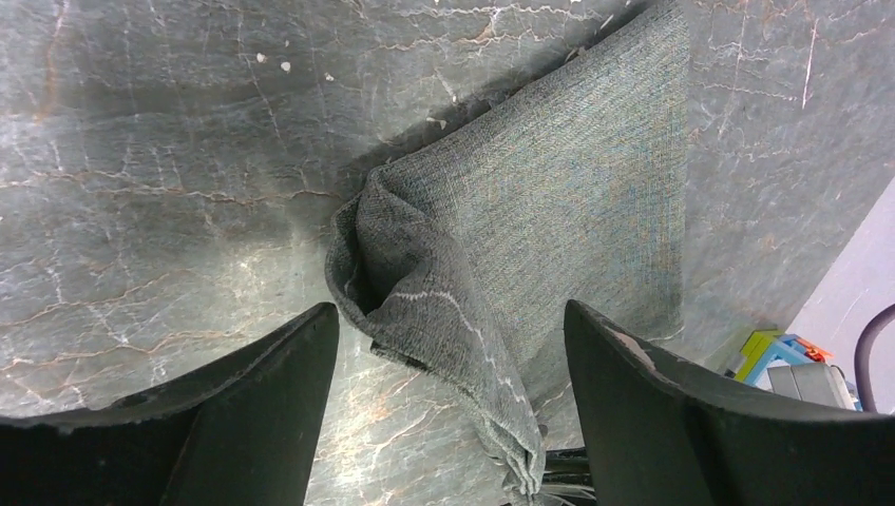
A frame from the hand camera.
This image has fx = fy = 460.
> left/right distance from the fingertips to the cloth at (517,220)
right 3.3 cm
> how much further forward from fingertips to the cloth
7.2 cm
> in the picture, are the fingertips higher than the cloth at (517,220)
no
